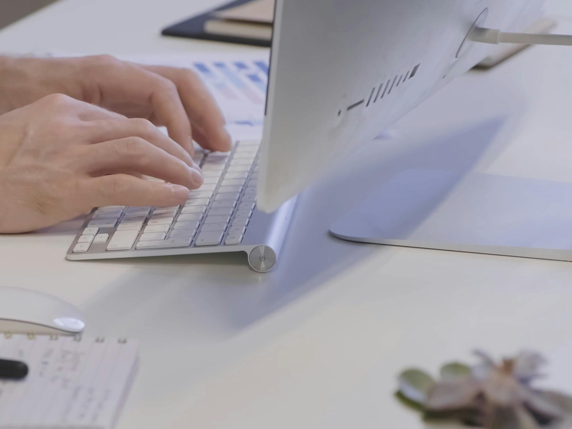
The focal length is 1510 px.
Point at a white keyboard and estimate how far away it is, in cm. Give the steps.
Position in the image: (194, 218)
Endpoints: (71, 244), (293, 201)
Span in the image = √((293 − 71)² + (244 − 201)²) = 226 px
Actual span ≈ 14.8 cm
Depth = focal length × actual span / span in the image = 1510 × 14.8 / 226 = 98.9 cm
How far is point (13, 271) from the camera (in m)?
0.945
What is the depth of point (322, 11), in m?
0.788
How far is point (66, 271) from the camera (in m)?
0.948
